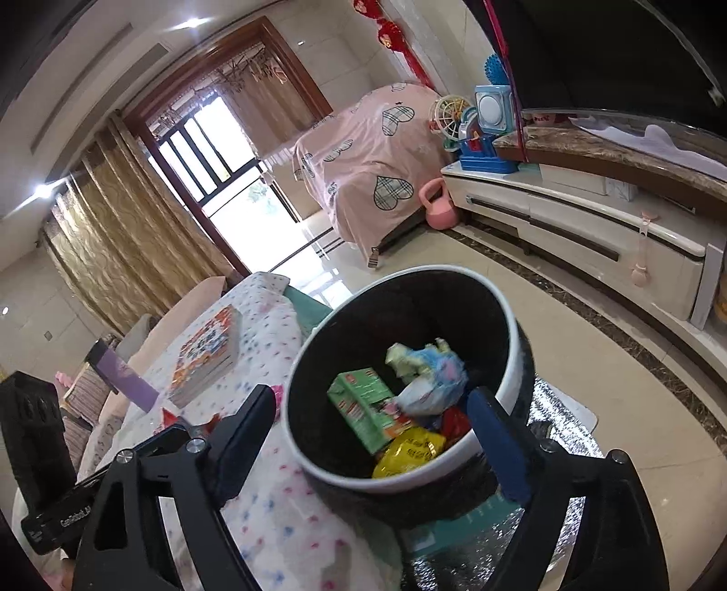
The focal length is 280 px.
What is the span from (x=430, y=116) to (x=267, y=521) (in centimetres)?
147.5

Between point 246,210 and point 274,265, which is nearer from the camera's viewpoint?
point 274,265

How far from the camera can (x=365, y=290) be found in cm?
28.9

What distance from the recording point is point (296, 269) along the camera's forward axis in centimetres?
219.4

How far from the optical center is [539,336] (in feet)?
2.27

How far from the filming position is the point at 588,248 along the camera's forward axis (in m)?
0.58

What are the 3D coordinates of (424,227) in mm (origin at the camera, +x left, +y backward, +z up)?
(-313, -1521, 484)

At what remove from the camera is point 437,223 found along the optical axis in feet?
4.47

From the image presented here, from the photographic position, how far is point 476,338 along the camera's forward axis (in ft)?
0.86

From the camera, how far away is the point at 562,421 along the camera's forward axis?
13.28 inches

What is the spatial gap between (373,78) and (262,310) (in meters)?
2.25

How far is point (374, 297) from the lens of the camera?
29.2 cm

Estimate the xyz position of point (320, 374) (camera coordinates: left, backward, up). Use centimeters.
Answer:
(5.0, -28.0, -6.3)

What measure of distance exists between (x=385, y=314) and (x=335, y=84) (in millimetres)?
2305

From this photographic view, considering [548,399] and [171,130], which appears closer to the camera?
[548,399]

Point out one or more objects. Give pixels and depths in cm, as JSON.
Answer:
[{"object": "crumpled paper wad", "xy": [432, 377], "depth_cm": 24.1}, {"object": "yellow wrapper", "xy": [409, 452], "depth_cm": 22.4}, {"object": "round white-rimmed black trash bin", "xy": [510, 363], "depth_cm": 14.5}, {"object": "green carton", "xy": [368, 409], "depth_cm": 25.3}, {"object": "long cabinet", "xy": [590, 227], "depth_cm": 53.0}]

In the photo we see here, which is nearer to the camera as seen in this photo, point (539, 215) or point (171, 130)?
point (539, 215)

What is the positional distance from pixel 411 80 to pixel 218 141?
285.3 cm
